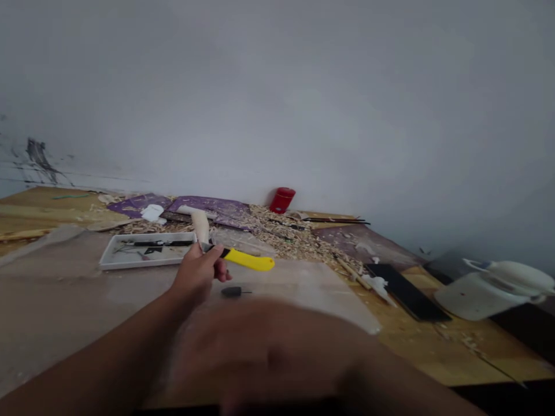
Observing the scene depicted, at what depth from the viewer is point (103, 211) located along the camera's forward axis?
0.434 m

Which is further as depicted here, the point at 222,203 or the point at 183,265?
the point at 222,203

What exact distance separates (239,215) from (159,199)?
290mm

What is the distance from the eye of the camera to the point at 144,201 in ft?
1.702

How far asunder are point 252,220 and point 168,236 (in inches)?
10.24

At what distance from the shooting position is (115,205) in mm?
473

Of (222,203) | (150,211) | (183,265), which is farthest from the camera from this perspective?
(222,203)

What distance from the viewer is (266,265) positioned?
1.194ft

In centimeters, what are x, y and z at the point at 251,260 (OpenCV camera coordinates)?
(-5.1, 13.0, 33.5)

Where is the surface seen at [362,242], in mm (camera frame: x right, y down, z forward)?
(269, 152, 670)

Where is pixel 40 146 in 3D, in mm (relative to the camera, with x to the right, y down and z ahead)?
(-699, -245, 401)

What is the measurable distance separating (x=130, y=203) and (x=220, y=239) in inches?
13.42

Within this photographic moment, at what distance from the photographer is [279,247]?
1.663 ft

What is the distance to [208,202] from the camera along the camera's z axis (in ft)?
2.054

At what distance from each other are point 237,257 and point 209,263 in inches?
2.53

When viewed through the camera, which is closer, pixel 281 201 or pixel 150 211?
pixel 150 211

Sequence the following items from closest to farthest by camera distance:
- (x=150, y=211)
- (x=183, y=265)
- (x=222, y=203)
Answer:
(x=183, y=265), (x=150, y=211), (x=222, y=203)

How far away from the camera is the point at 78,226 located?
1.113 feet

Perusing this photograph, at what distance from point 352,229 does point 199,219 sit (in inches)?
24.39

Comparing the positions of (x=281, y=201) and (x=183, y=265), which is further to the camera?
(x=281, y=201)

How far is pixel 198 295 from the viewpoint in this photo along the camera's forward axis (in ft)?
0.699

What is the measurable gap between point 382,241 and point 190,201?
0.698 m

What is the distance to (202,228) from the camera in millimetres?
284
